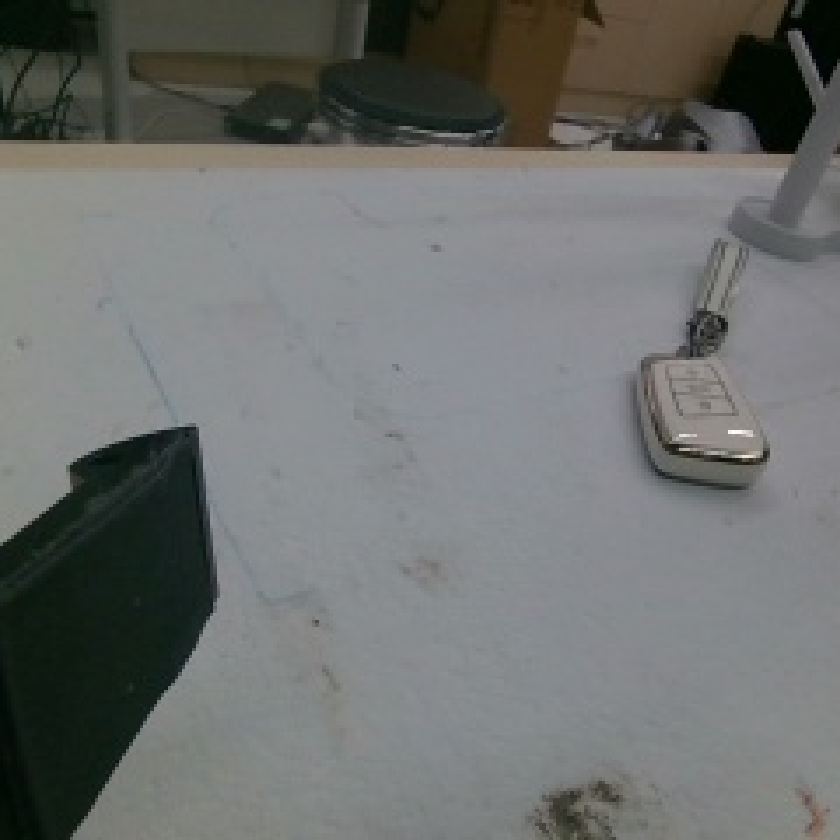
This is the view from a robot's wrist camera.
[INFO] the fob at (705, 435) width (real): 0.04 m.
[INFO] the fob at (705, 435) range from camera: 0.26 m.
